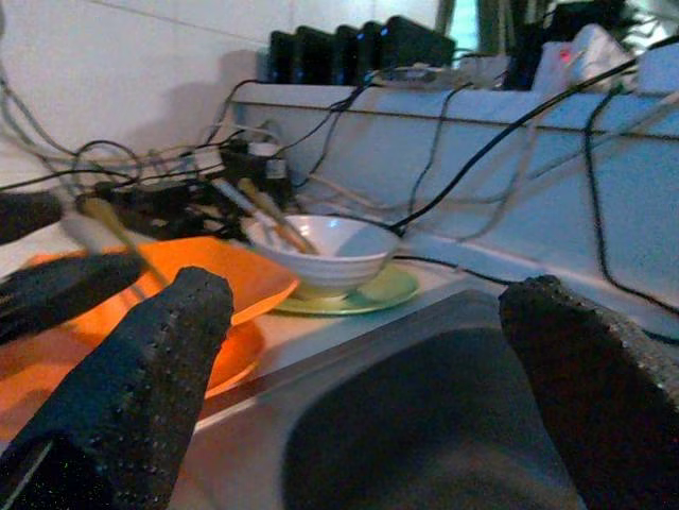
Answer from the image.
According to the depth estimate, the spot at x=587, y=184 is 17.6 inches from the camera.
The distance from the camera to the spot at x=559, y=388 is 3.2 inches.
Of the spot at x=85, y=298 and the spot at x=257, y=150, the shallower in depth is the spot at x=85, y=298.
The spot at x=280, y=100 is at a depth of 31.8 inches.
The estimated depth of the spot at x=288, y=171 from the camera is 31.3 inches.
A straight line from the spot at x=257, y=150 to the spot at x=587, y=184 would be 20.6 inches long.
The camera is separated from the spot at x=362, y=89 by 22.1 inches.
